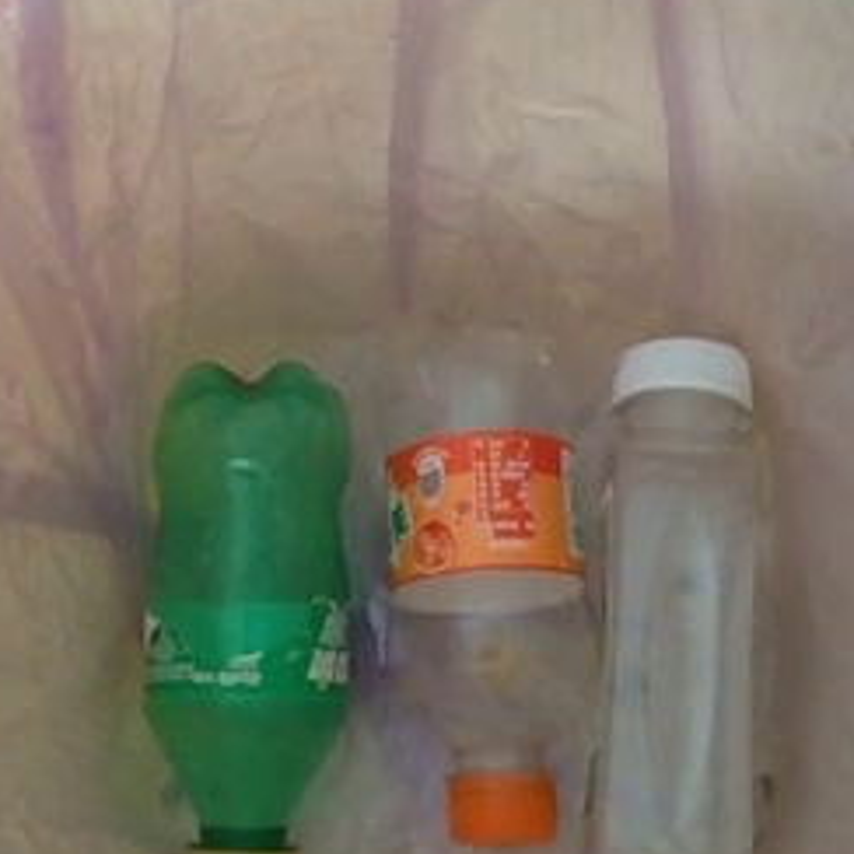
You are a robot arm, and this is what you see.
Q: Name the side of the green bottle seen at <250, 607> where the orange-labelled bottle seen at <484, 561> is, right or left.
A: right
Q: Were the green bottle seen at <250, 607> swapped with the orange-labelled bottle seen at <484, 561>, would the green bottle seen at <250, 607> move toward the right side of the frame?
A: yes
